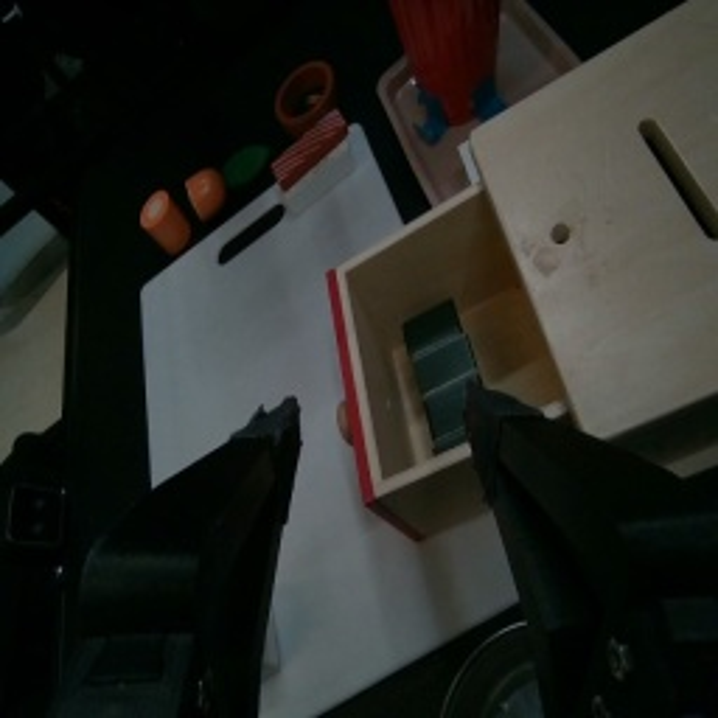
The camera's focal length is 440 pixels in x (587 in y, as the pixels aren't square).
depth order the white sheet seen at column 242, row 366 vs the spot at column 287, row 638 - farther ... the white sheet seen at column 242, row 366
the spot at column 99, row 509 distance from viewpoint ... 41.3 centimetres
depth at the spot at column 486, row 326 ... 32.4 centimetres
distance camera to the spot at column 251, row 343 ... 41.5 centimetres
